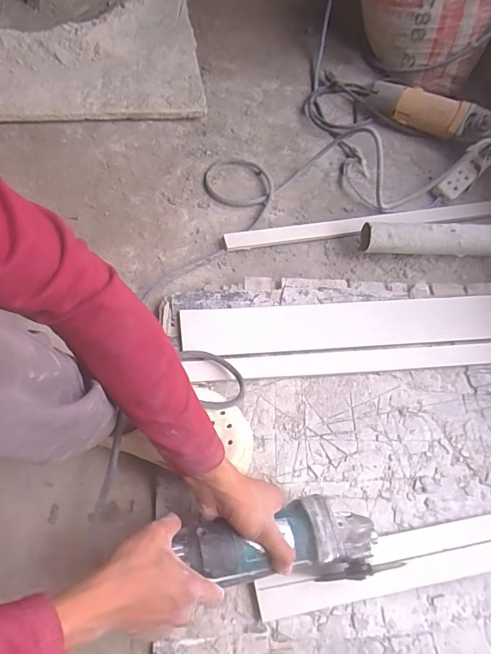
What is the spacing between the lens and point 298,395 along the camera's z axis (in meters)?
0.613

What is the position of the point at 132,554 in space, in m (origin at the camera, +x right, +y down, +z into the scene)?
(-0.106, 0.212, 0.366)

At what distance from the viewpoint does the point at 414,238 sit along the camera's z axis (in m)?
0.705

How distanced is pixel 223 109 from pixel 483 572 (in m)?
0.878

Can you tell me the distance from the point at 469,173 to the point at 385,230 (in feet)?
0.854

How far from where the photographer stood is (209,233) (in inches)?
29.01

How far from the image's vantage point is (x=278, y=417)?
23.43 inches

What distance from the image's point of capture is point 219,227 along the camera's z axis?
0.746m

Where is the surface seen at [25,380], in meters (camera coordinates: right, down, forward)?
(-0.130, 0.032, 0.230)

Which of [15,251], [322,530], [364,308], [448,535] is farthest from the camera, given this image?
[364,308]

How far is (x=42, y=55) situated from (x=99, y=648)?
97.0cm

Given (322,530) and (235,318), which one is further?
(235,318)

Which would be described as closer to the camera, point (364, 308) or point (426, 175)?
point (364, 308)

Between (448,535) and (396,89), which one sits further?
(396,89)

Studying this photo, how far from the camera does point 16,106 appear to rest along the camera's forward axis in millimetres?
745

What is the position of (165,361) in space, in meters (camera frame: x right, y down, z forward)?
(-0.076, 0.033, 0.377)

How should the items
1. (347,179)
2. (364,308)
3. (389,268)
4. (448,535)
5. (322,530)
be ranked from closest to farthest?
(322,530) < (448,535) < (364,308) < (389,268) < (347,179)

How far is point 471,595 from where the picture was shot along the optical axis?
52.3 centimetres

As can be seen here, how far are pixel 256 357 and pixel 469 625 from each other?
0.411 meters

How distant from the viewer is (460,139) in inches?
34.24

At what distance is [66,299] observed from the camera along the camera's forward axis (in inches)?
12.24

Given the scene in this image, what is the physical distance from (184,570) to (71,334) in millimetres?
244

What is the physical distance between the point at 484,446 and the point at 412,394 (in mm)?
115
